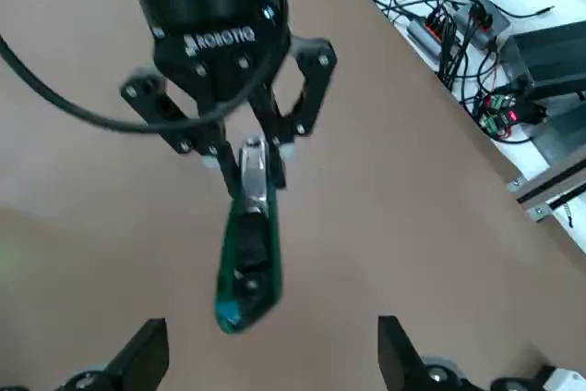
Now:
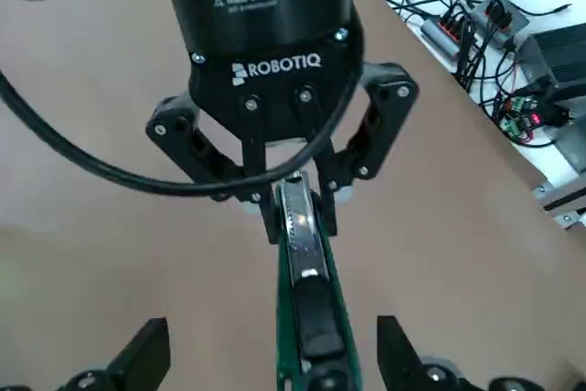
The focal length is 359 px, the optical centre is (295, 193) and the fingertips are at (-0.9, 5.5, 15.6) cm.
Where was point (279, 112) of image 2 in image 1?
[224, 77]
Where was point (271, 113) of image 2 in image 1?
[219, 78]
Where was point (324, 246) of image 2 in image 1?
[269, 194]
